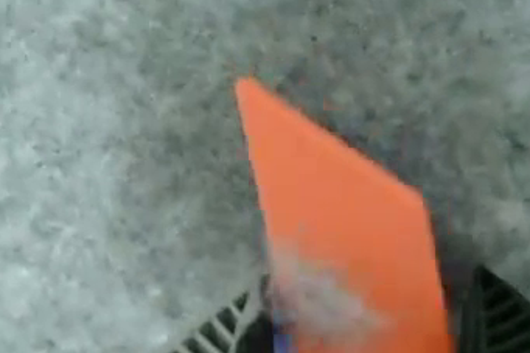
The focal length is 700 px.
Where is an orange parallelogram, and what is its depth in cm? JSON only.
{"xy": [339, 213], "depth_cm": 10.5}
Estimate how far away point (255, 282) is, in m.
0.116
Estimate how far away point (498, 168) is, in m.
0.121
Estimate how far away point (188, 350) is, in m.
0.103
